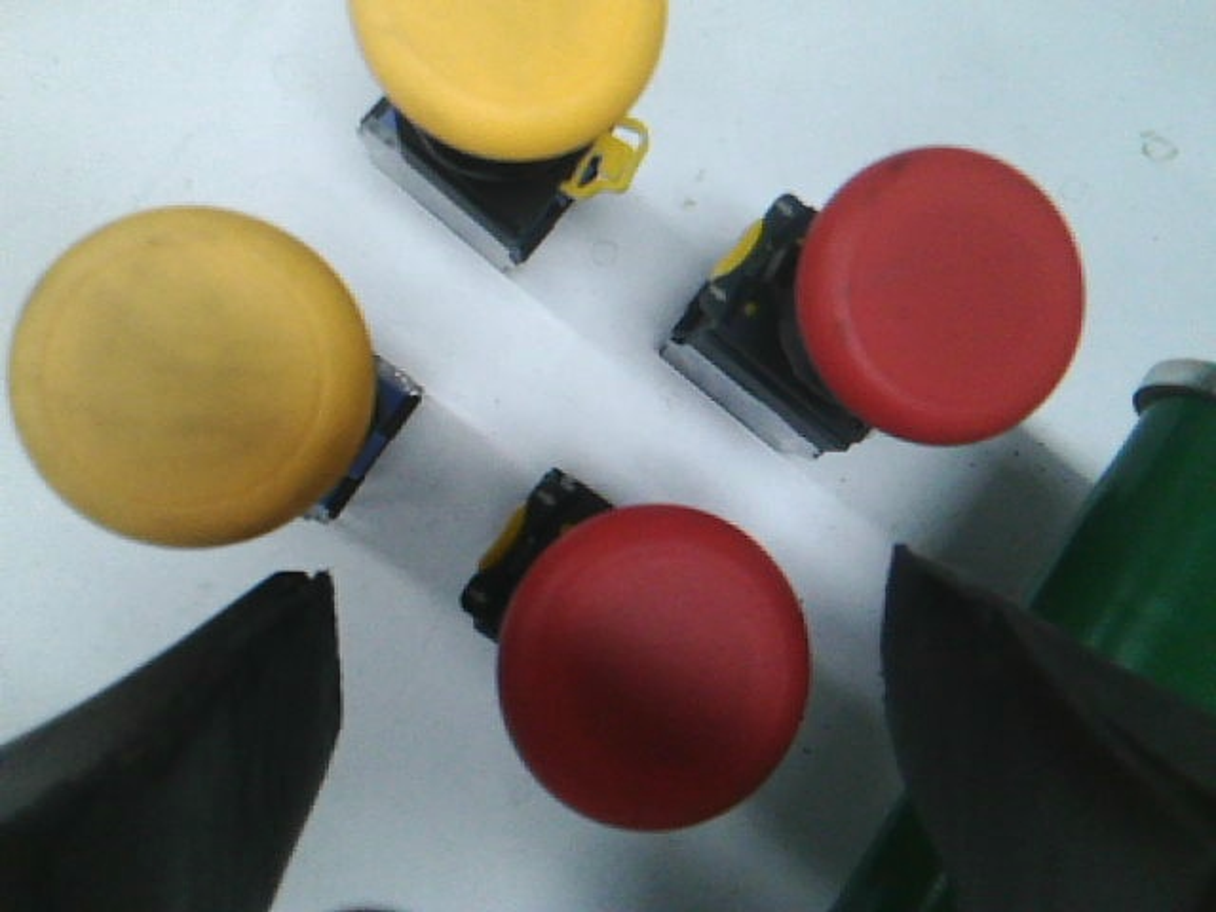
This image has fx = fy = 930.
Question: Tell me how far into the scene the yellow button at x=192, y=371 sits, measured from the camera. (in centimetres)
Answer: Around 10.2 centimetres.

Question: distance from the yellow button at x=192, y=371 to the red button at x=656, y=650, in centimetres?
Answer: 6.1 centimetres

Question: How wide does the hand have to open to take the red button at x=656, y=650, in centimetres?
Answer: The red button at x=656, y=650: about 3.8 centimetres.

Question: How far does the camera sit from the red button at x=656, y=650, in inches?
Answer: The red button at x=656, y=650 sits about 4.4 inches away.

